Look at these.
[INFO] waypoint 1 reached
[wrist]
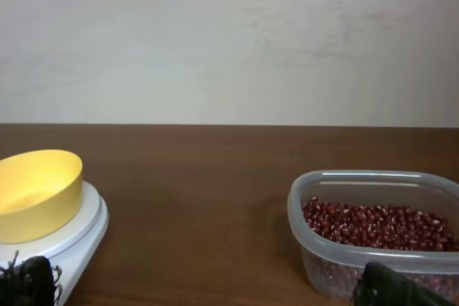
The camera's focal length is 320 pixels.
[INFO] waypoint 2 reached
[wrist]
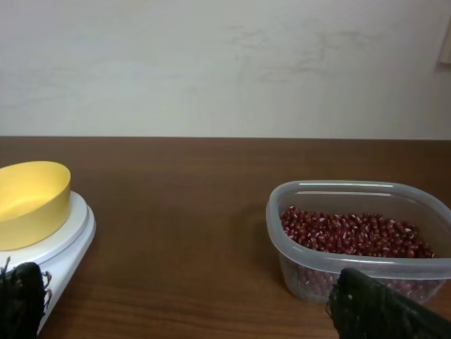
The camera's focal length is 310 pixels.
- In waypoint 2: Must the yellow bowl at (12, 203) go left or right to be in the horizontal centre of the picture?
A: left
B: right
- B
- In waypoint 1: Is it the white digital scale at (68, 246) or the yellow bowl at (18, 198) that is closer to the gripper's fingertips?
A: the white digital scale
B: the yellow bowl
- A
